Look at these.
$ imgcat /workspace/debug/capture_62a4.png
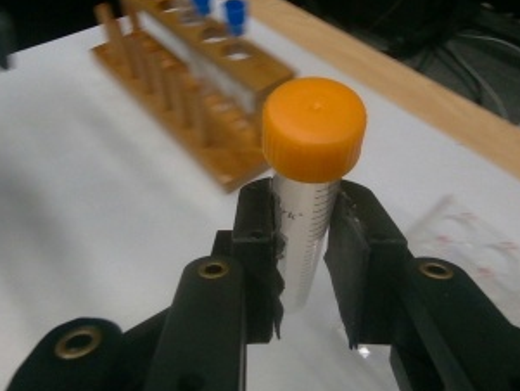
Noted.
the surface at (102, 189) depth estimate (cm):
29.9
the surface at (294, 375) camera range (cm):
21.9
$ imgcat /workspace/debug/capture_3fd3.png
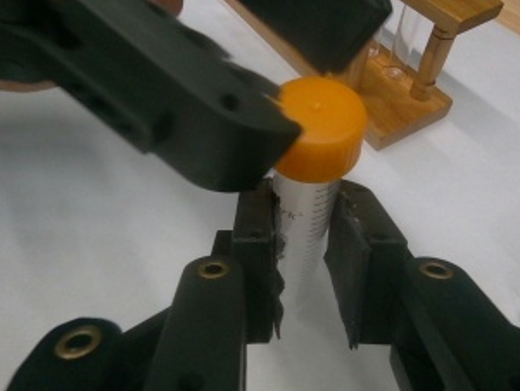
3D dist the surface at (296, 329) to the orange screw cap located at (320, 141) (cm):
15.1
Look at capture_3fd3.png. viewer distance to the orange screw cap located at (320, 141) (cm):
5.9
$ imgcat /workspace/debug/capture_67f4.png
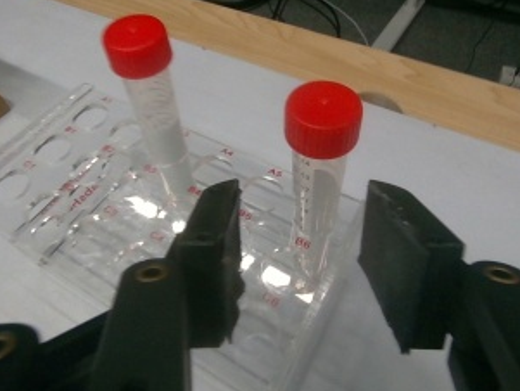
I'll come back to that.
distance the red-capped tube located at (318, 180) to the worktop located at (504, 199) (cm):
17.8
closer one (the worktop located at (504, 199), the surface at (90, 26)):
worktop located at (504, 199)
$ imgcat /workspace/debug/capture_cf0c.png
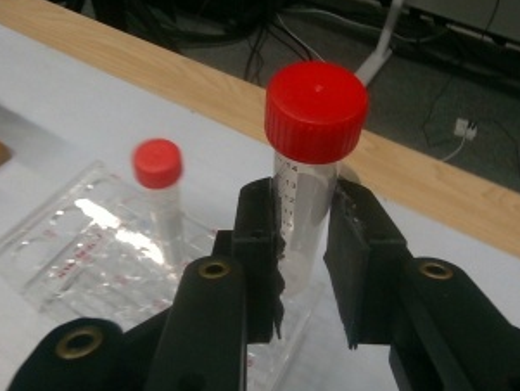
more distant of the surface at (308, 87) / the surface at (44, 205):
surface at (44, 205)
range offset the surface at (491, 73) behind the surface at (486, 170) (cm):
38.3
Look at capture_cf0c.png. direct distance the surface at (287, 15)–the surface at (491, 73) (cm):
96.5
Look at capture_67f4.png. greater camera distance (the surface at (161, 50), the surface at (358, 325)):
surface at (358, 325)
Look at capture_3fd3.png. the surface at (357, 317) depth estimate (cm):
8.0
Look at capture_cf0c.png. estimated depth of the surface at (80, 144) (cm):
33.5
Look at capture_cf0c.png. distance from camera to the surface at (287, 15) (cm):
180.4
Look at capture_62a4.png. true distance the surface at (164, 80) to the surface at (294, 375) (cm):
24.5
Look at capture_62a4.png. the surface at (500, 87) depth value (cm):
145.6
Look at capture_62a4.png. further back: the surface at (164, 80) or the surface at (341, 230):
surface at (164, 80)
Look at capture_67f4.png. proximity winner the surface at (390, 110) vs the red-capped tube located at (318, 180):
red-capped tube located at (318, 180)
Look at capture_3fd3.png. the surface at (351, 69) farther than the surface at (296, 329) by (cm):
5.9
